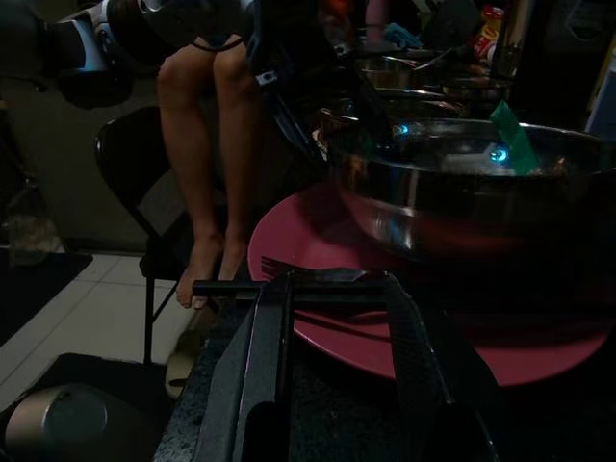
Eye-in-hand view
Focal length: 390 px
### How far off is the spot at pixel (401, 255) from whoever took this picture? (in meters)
The depth is 0.227 m.

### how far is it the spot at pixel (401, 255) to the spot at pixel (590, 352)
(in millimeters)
Just about 97 mm.

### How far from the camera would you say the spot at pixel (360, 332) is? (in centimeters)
The spot at pixel (360, 332) sits about 18.9 cm away.

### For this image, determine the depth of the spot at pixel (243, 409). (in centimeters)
Roughly 6.4 cm.

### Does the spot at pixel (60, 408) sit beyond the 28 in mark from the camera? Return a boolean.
False

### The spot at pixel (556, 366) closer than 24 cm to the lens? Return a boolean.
True

